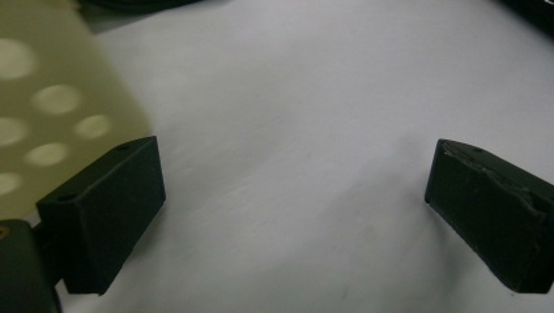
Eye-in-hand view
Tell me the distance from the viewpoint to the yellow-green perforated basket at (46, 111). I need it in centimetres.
The yellow-green perforated basket at (46, 111) sits 7.4 centimetres from the camera.
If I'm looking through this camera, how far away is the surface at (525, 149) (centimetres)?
The surface at (525, 149) has a depth from the camera of 10.9 centimetres.
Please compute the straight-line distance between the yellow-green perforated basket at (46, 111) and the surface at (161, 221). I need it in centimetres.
A string stretched from the yellow-green perforated basket at (46, 111) to the surface at (161, 221) would measure 4.7 centimetres.
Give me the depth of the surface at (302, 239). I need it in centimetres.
The camera sees the surface at (302, 239) at a depth of 9.5 centimetres.
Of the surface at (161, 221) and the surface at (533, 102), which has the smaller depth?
Of the surface at (533, 102) and the surface at (161, 221), the one nearer the lens is the surface at (161, 221).
